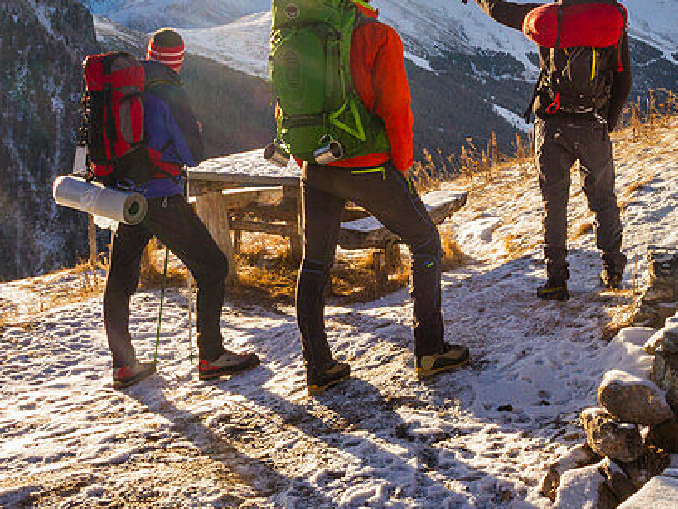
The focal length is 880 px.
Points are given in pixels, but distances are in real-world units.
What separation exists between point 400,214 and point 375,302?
2.63m

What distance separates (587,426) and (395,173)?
1880 mm

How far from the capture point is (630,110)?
11.9 meters

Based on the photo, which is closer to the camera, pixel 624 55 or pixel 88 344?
pixel 624 55

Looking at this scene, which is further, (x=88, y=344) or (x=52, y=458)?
(x=88, y=344)

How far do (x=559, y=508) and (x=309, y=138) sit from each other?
7.79ft

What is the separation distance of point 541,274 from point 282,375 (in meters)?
2.45

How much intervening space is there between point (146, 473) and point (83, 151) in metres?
2.29

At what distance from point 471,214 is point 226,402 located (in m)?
5.60

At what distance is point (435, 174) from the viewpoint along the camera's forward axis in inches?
500

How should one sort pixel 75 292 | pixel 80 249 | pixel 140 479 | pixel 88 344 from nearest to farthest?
pixel 140 479
pixel 88 344
pixel 75 292
pixel 80 249

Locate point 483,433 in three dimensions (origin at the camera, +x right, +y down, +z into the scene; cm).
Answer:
(75, 90, 464)

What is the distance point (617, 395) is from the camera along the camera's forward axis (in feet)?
12.0

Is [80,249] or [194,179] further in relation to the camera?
[80,249]

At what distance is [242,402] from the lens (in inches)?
223

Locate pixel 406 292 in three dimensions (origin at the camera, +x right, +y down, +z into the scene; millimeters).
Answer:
(618, 310, 7916)

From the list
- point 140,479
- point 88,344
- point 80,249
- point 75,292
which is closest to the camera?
point 140,479

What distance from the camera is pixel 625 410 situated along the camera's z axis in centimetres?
364

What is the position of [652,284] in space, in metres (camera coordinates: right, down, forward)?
(1.85, 0.16, 5.18)

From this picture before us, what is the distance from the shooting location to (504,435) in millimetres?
4579

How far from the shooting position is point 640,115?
1205cm

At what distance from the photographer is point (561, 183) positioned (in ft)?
21.0

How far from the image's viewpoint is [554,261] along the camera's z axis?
21.3 feet
